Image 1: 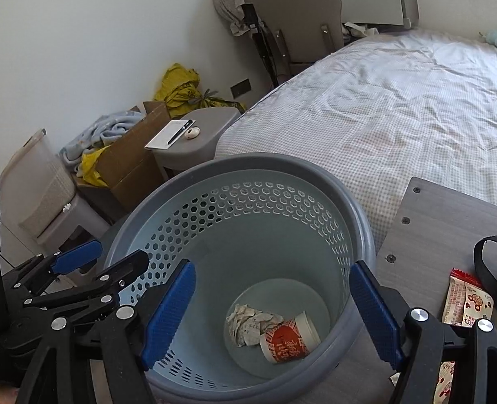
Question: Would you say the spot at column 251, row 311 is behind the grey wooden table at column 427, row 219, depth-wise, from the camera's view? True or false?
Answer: True.

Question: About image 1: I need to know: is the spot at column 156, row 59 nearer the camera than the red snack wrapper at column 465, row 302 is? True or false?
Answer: False.

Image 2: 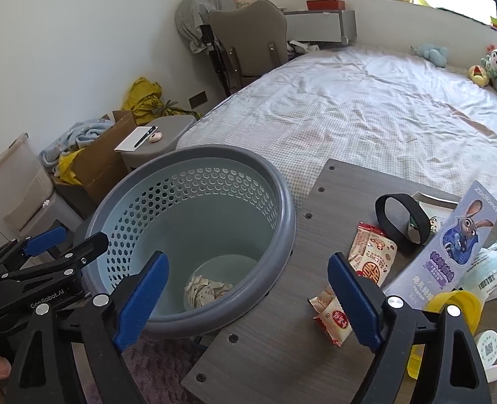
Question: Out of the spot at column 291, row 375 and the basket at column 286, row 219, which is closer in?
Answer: The spot at column 291, row 375.

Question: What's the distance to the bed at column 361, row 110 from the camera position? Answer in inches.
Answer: 21.7 in.

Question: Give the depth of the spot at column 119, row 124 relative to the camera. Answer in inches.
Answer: 34.8 in.

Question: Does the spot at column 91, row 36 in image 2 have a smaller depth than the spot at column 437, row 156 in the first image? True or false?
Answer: False.

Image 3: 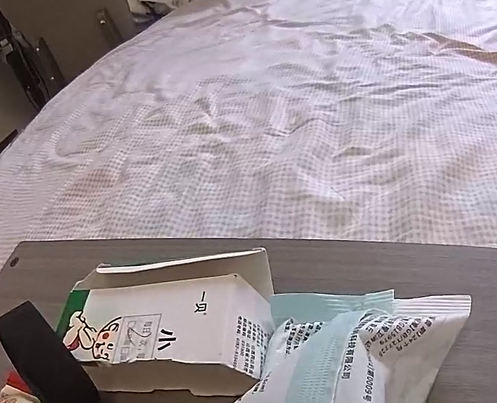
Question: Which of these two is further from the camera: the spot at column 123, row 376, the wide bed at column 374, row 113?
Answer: The wide bed at column 374, row 113.

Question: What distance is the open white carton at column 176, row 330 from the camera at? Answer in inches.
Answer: 5.5 in.

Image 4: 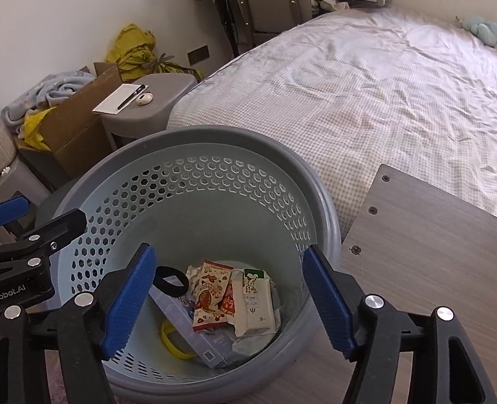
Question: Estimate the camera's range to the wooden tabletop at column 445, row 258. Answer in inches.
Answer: 6.8 in.

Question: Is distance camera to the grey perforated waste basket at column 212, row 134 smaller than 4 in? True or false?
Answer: False.

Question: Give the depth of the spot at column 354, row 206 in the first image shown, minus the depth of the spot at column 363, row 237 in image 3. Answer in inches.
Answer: -4.9 in.

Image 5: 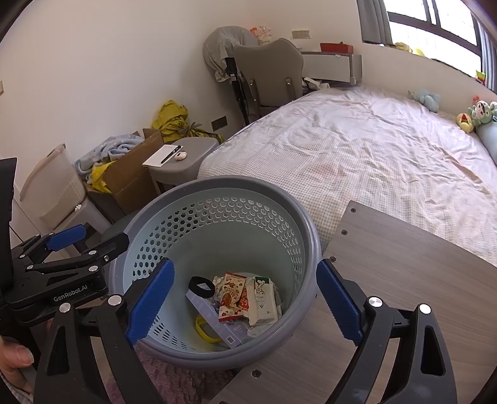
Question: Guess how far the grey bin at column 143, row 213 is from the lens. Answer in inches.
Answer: 10.6 in.

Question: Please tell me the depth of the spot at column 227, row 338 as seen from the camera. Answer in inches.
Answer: 11.9 in.

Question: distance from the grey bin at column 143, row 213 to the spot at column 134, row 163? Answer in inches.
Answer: 29.4 in.

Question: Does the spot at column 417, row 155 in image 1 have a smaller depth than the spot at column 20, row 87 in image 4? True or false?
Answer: True.

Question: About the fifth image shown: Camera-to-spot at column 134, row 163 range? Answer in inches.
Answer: 33.8 in.

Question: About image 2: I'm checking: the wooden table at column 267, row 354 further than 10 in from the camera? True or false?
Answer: False.

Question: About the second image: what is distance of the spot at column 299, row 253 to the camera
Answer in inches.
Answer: 8.4 in.

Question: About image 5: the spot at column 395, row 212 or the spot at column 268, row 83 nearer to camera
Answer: The spot at column 395, row 212.

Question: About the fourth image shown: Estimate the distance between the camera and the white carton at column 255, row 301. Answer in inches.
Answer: 12.9 in.

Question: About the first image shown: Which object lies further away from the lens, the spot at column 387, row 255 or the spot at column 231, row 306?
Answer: The spot at column 231, row 306.

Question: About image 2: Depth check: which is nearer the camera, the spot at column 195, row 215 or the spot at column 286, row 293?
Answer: The spot at column 286, row 293.

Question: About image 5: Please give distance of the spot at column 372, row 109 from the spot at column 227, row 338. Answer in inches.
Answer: 42.8 in.

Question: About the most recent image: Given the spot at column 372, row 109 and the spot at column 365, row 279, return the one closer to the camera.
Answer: The spot at column 365, row 279.

